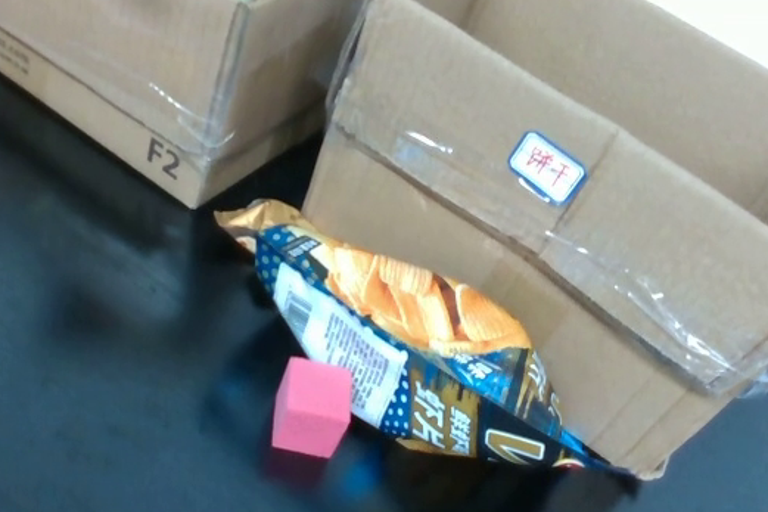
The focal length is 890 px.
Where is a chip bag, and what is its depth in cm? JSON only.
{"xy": [448, 374], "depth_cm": 46.1}
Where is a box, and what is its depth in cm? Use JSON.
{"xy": [566, 152], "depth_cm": 47.9}
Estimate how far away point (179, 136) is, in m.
0.577
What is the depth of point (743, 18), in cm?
58.7
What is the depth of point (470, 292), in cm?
52.8
